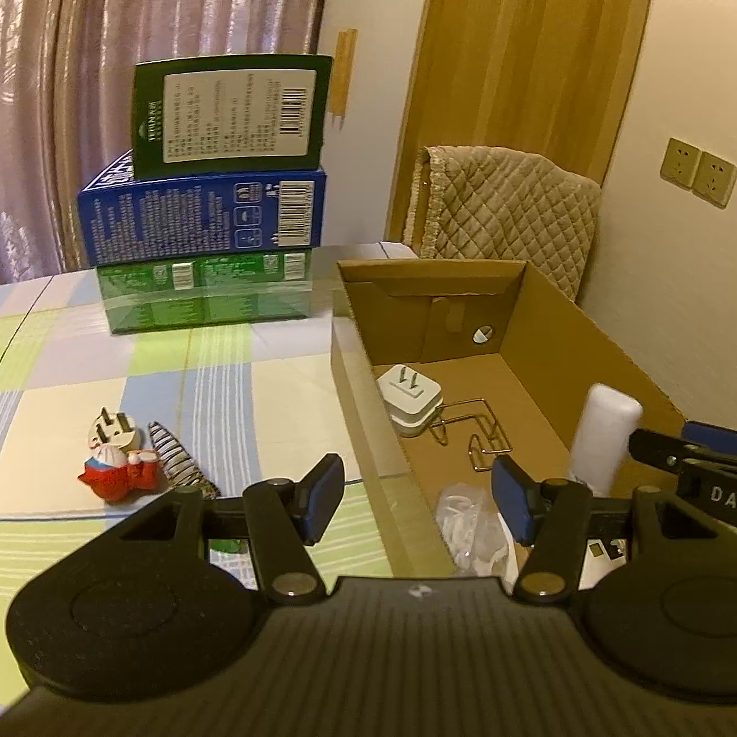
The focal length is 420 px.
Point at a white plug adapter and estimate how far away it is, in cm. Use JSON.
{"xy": [412, 397], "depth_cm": 39.7}
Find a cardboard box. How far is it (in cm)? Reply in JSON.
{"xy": [214, 213], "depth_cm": 38.8}
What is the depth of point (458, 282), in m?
0.43
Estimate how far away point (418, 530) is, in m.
0.21
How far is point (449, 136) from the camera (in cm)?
64.6
